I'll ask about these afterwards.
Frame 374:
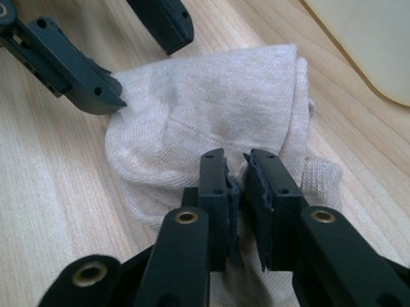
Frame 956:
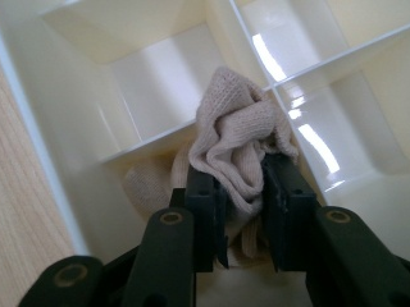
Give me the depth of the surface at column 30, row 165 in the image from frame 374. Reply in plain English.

Maybe 0.124 m.

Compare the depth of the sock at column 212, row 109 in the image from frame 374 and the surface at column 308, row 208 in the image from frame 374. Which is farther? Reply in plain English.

Probably the sock at column 212, row 109 in the image from frame 374.

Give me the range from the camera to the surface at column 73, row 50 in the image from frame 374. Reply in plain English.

It's about 0.104 m away.

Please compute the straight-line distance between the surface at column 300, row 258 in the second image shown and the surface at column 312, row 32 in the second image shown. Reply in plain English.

My estimate is 0.120 m.

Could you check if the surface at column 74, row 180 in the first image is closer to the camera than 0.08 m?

no

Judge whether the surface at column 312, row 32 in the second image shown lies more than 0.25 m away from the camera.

no

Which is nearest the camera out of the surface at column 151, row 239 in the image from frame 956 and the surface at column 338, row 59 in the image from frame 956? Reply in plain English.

The surface at column 151, row 239 in the image from frame 956 is closer.

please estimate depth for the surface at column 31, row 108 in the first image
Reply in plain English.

0.136 m from the camera.

